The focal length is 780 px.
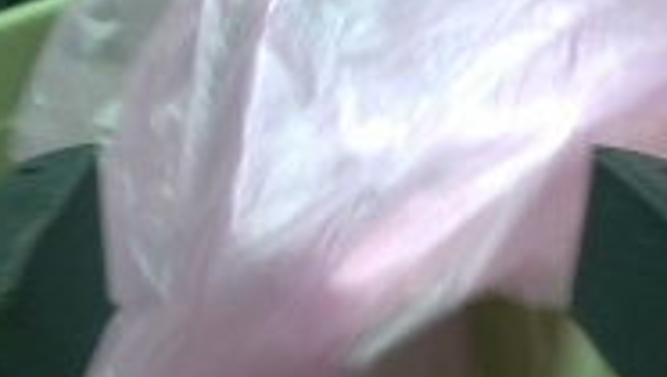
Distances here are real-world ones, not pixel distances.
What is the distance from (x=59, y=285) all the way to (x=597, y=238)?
6.5cm

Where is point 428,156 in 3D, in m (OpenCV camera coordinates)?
(0.015, -0.005, 0.125)

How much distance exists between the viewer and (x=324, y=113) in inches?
5.34

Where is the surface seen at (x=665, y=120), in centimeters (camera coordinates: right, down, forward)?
(5.4, -1.1, 13.1)

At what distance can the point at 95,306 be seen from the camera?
9.7 cm

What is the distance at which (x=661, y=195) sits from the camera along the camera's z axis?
9.0 cm

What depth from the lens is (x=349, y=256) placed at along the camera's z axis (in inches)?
4.64

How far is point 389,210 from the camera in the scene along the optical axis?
0.121 metres

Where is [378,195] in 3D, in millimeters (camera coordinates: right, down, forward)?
(7, 1, 123)

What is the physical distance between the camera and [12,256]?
0.074m

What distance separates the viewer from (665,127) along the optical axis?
131 millimetres

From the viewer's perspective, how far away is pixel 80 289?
0.092 meters

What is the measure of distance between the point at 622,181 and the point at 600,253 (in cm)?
1.0

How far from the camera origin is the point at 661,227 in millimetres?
86
